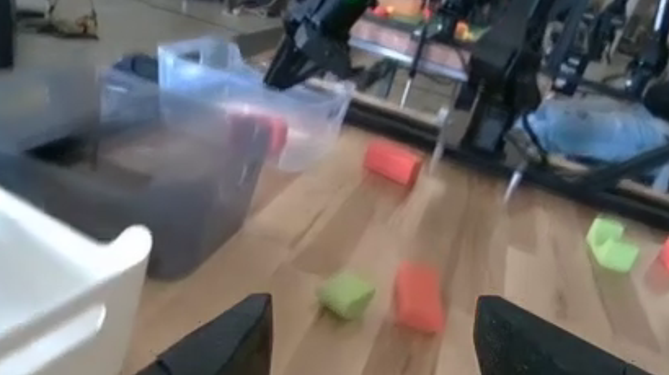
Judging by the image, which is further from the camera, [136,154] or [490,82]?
[490,82]

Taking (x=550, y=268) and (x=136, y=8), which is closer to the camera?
(x=550, y=268)

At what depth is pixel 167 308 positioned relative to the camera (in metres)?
0.336

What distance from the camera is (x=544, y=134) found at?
2.394 ft

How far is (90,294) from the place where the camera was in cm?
21.8

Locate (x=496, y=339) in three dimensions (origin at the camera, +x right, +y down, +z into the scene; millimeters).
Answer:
(30, 28, 94)

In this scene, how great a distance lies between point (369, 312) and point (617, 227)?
1.114ft

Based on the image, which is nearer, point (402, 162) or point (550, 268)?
point (550, 268)

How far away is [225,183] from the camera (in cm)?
36.2

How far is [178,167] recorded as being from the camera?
0.509 m

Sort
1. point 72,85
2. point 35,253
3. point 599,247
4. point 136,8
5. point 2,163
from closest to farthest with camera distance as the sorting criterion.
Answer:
point 35,253 < point 2,163 < point 72,85 < point 599,247 < point 136,8

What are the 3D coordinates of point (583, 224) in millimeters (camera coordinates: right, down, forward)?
(302, 45, 637)

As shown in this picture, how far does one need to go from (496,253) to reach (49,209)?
389 mm

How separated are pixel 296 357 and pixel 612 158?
57.0 centimetres

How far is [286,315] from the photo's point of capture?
35.7 centimetres

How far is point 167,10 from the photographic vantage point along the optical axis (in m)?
4.184

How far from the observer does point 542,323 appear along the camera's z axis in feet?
0.294

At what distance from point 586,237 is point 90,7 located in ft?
13.269

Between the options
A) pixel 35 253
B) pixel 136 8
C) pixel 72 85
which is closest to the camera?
pixel 35 253

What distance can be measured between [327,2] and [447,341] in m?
0.338

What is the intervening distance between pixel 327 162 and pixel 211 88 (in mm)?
151

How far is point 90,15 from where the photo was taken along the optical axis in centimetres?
367.7

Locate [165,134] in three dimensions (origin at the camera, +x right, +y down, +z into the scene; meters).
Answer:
(-0.157, -0.048, 0.495)
